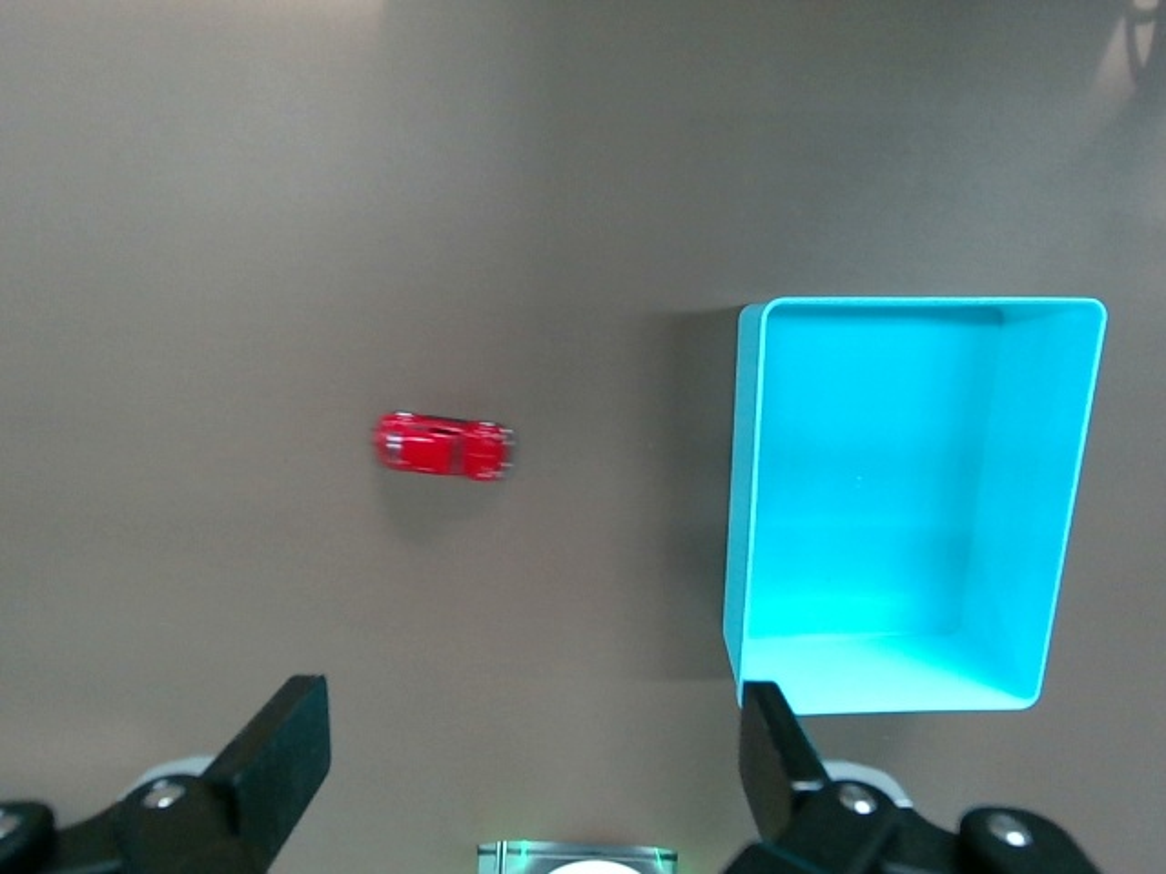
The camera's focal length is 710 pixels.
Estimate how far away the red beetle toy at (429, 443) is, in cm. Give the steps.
Physical span ~ 11.4 cm
Edges: (373, 437), (511, 454)
Span in the image = sqrt((511 - 373)**2 + (454 - 437)**2) = 139 px
Distance from the camera = focal length * physical span / span in the image = 710 * 11.4 / 139 = 58.2 cm
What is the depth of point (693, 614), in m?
0.626
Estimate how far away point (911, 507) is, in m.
0.610
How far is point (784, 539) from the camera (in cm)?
61.5
